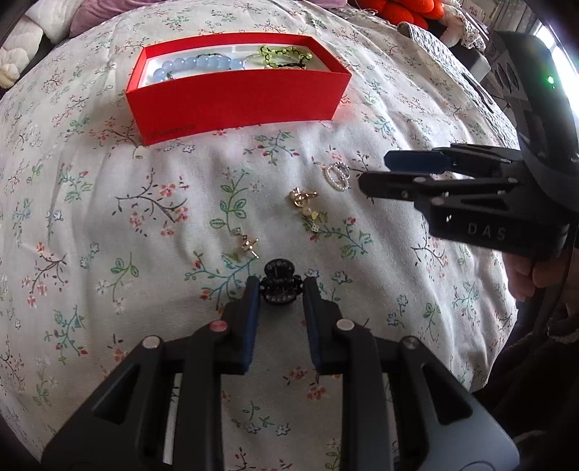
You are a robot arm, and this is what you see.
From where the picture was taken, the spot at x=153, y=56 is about 14.2 cm away.
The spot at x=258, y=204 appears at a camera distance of 14.8 cm.
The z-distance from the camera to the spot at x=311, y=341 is 7.8 cm.
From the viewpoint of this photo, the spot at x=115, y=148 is 14.0 cm away.
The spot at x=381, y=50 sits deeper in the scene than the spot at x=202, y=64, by 15.4 cm.
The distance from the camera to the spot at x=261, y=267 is 13.4 cm.
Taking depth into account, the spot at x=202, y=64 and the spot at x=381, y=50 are 37.7 cm apart.
